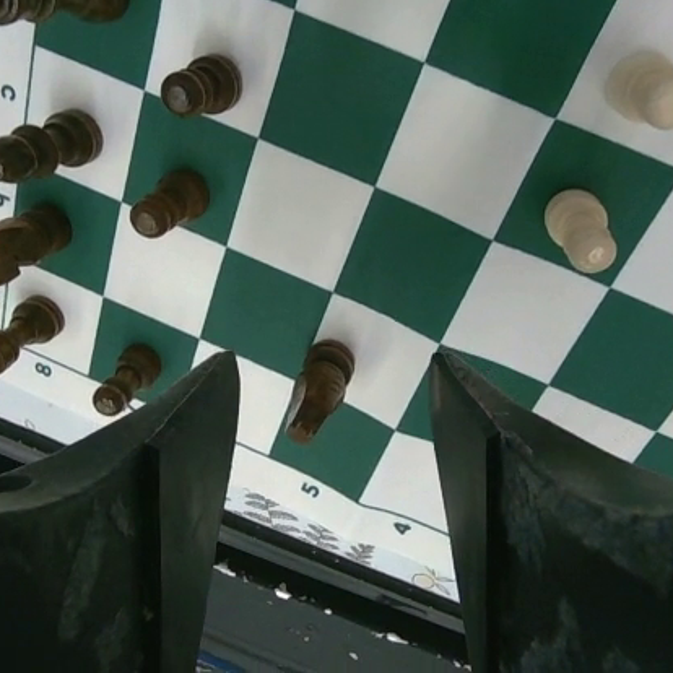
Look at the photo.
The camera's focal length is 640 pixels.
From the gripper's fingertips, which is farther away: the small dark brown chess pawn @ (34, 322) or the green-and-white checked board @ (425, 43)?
the small dark brown chess pawn
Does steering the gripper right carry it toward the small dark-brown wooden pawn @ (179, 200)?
no
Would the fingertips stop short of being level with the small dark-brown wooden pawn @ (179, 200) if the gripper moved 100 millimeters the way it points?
no
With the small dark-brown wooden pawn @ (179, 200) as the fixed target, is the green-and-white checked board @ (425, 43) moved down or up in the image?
down
